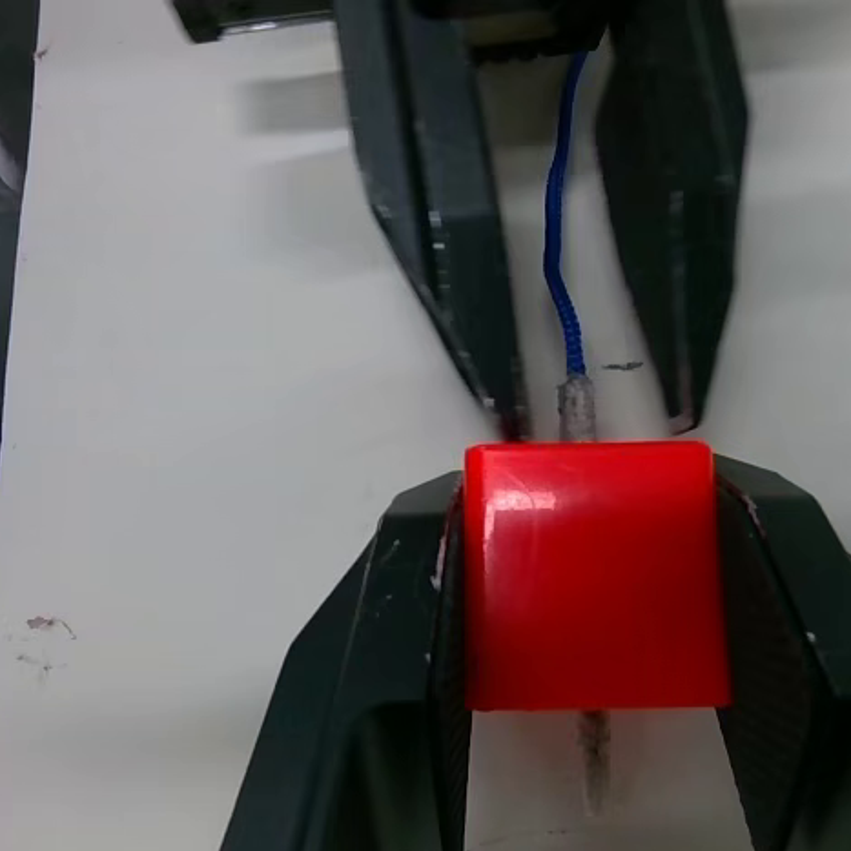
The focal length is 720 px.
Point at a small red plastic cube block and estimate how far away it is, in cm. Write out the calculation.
Pixel: (596, 576)
Opposite edges: (595, 444), (599, 710)
Span in the image = √((599 - 595)² + (710 - 444)²) = 266 px
Real span ≈ 2.9 cm
Distance from the camera = focal length · real span / span in the image = 720 · 2.9 / 266 = 7.8 cm
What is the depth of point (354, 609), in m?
0.067
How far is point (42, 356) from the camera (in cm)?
12.4
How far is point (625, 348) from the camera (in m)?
0.115
